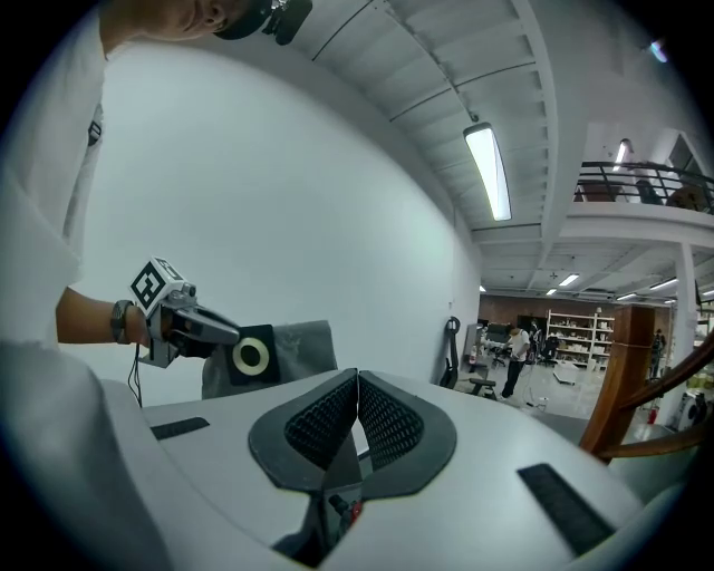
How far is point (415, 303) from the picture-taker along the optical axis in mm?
1210

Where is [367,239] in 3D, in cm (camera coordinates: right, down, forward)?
(4.1, -24.6, 86.2)

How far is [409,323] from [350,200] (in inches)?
35.36

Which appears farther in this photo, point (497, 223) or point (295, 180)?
point (497, 223)

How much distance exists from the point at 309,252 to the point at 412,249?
0.774 metres

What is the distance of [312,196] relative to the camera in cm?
64.4

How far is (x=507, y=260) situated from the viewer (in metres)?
3.134

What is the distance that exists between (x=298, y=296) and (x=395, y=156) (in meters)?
1.140

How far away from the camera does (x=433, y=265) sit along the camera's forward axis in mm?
1395

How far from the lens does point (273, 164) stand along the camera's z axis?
52.2 cm

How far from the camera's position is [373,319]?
3.002 ft

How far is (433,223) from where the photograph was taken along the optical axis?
1386 mm

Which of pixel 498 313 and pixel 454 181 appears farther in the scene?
pixel 498 313

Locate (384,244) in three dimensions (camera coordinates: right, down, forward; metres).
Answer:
(0.142, -0.239, 0.952)

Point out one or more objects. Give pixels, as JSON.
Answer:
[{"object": "pale ring", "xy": [251, 356]}]

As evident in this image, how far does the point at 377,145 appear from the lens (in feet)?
2.919

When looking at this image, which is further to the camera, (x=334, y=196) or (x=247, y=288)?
(x=334, y=196)

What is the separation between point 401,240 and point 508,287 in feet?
21.056
